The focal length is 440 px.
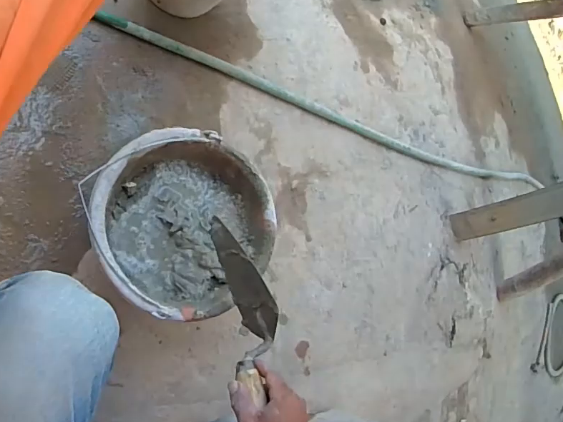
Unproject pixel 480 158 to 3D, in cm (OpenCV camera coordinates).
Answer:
(65.0, -14.5, 130.0)

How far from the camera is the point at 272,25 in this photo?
36.29 inches

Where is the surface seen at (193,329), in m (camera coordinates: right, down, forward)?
(-0.140, 0.199, 0.709)

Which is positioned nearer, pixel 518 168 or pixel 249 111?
pixel 249 111

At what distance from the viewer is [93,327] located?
318mm

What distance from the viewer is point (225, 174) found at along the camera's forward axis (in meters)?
0.64

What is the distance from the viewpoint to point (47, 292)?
0.31m

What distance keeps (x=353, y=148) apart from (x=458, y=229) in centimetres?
38.9

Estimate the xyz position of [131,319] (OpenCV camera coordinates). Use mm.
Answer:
(-229, 176, 655)

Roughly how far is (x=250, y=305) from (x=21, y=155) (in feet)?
1.37

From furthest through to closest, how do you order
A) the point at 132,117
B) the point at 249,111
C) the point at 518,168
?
the point at 518,168 → the point at 249,111 → the point at 132,117

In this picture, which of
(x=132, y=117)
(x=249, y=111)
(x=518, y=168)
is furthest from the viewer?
(x=518, y=168)

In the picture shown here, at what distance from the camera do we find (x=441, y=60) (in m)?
1.26

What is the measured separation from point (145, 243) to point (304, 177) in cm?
40.0

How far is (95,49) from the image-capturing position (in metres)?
0.68

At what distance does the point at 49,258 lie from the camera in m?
0.60

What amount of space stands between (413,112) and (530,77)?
4.083 feet

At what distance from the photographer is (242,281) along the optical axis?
528 millimetres

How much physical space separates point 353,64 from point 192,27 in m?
0.43

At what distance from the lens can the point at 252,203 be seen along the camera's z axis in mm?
635

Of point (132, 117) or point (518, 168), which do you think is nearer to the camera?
point (132, 117)

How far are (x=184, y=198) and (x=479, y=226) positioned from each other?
79.3cm
